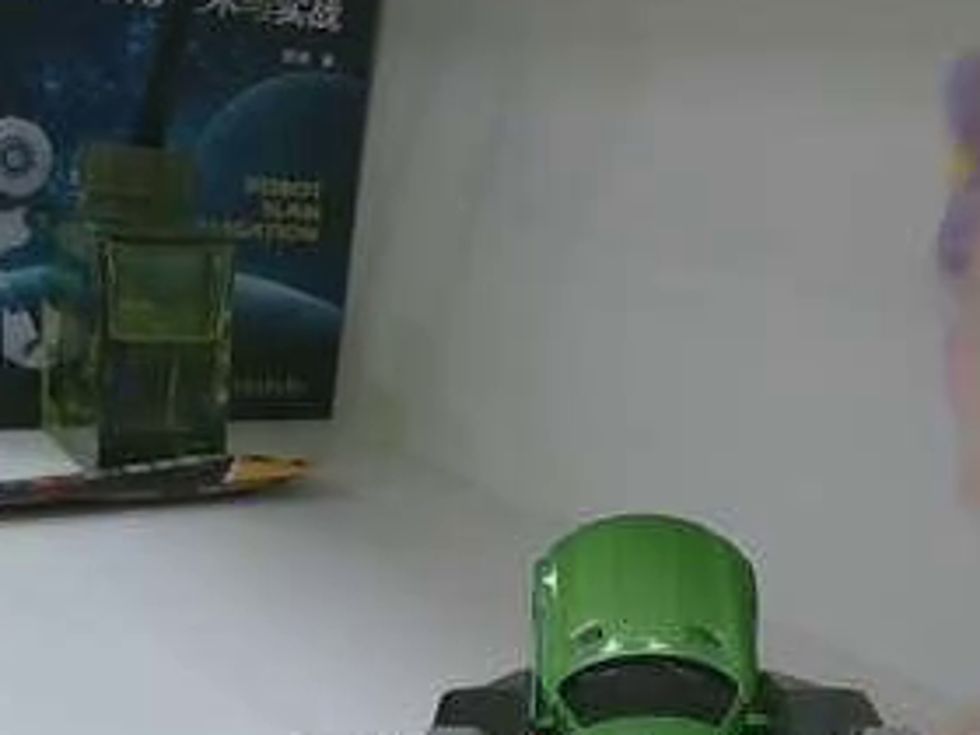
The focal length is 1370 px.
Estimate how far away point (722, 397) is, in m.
0.425
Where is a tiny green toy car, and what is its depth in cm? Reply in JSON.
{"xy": [649, 666], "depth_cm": 21.3}
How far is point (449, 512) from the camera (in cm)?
49.0
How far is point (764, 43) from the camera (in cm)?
40.3
